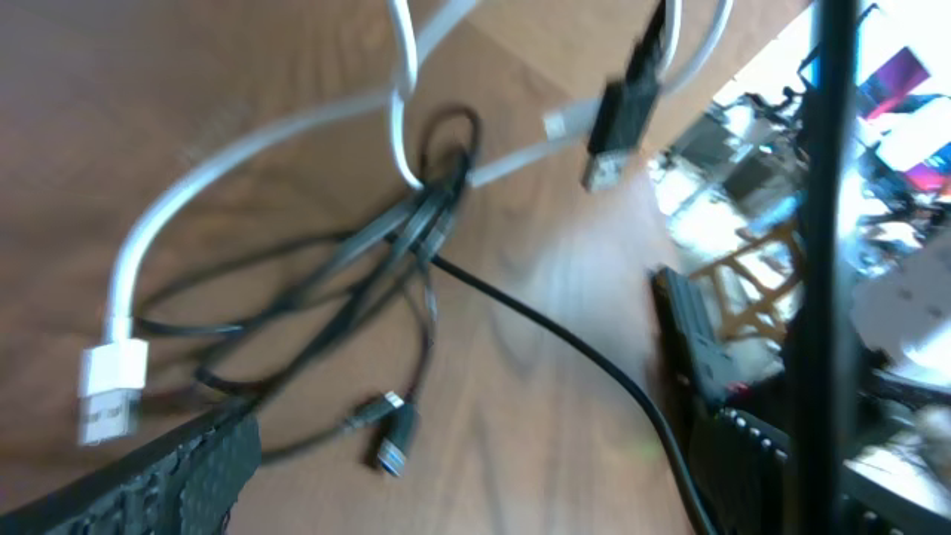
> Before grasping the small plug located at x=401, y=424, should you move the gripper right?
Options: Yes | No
No
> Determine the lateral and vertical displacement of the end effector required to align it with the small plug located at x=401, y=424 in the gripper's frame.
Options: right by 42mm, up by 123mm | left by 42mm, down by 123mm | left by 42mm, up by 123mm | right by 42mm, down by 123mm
left by 42mm, down by 123mm
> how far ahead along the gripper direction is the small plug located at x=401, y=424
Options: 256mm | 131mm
131mm
